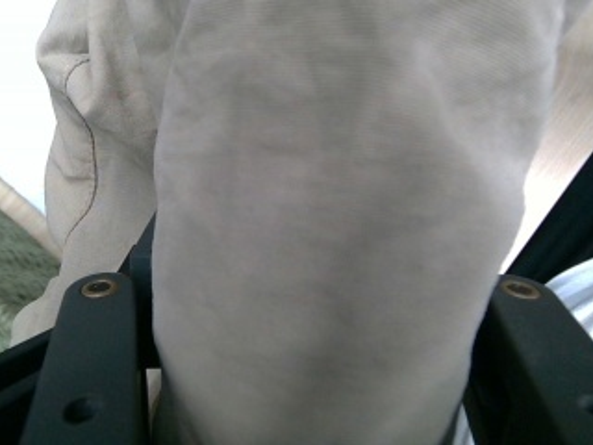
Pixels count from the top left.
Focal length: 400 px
Question: I want to know how far the point at [277, 136] is from the camera. Roughly is fine.
Answer: Roughly 6 centimeters

Question: farther from camera: the point at [553, 227] or the point at [567, 351]?
Answer: The point at [553, 227]

Question: Please estimate how far the point at [553, 227] lies from the point at [278, 214]. Roughly is fine.
Answer: Roughly 39 centimeters

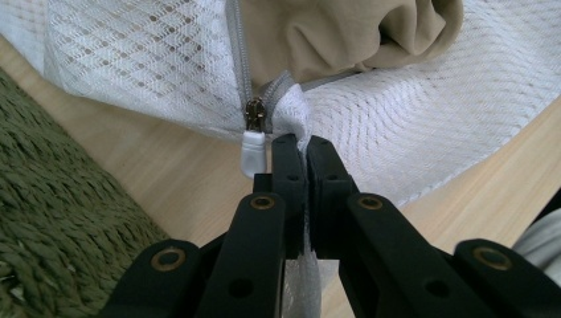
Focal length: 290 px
Question: I want to know how far the point at [205, 153] is from the camera. Roughly is fine.
Answer: Roughly 18 centimeters

Question: farther from camera: the point at [179, 20] or the point at [396, 174]?
Answer: The point at [396, 174]

Question: Please estimate how far the point at [396, 174] lies from the point at [205, 153]. Roughly is fine.
Answer: Roughly 12 centimeters

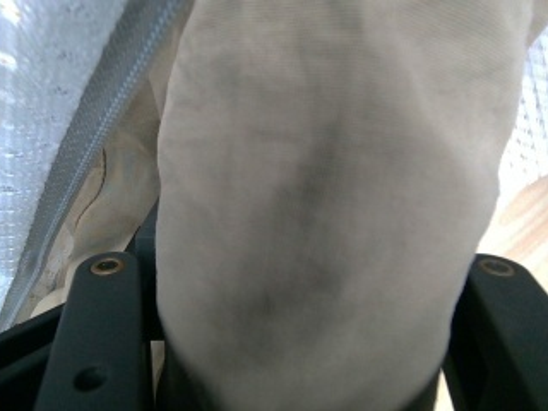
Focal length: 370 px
Question: I want to know how far the point at [536, 98] is from the camera. Roughly is fine.
Answer: Roughly 20 centimeters

Question: Please estimate how far the point at [173, 391] lies from the point at [536, 98]. Roughly is fine.
Answer: Roughly 23 centimeters

